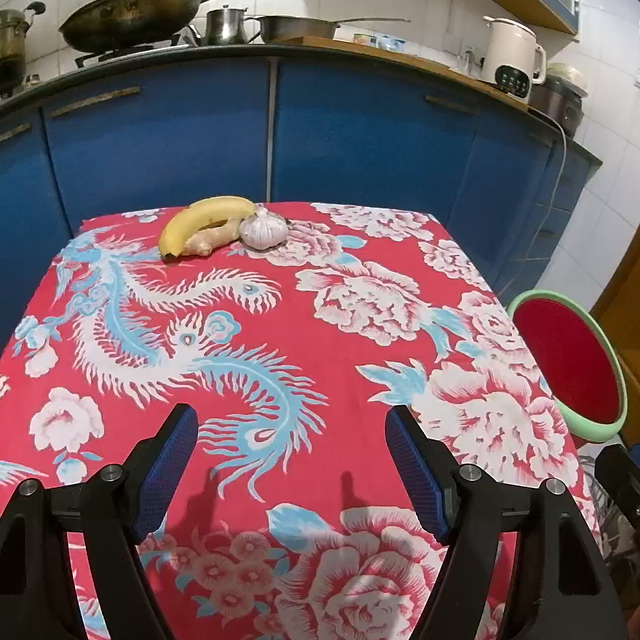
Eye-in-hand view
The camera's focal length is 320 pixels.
- Can I get the width of the garlic bulb in m? Answer in a sentence.
- That'd be about 0.051 meters.
- Between the table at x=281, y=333 and the garlic bulb, which is nearer the lens? Tell me briefly.
- The table, by the look of it.
- Looking at this photo, what's the depth of the banana in m? Answer in a sentence.
- The banana sits about 0.361 meters away.
